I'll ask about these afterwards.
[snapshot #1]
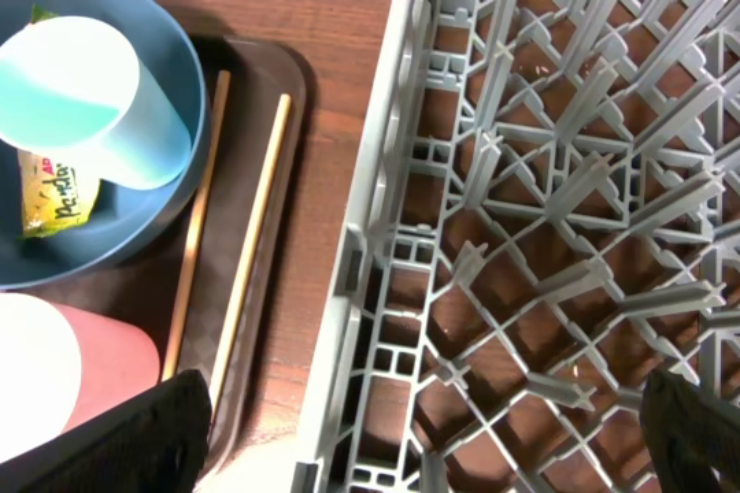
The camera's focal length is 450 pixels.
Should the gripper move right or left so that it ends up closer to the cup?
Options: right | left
left
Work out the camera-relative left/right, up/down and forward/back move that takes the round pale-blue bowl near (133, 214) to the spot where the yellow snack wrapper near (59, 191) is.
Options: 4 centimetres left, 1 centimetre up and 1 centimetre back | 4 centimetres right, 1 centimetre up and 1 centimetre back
4 centimetres left, 1 centimetre up and 1 centimetre back
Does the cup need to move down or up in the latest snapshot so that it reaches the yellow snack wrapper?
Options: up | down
down
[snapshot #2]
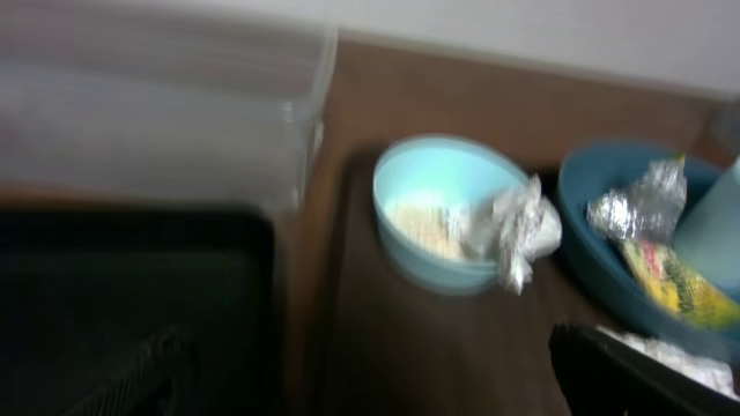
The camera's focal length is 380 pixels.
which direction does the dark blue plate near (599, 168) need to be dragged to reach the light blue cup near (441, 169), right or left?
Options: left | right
left
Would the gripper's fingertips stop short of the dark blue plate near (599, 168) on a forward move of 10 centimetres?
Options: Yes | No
Yes
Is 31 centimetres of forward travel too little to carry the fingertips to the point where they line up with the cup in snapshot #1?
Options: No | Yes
No
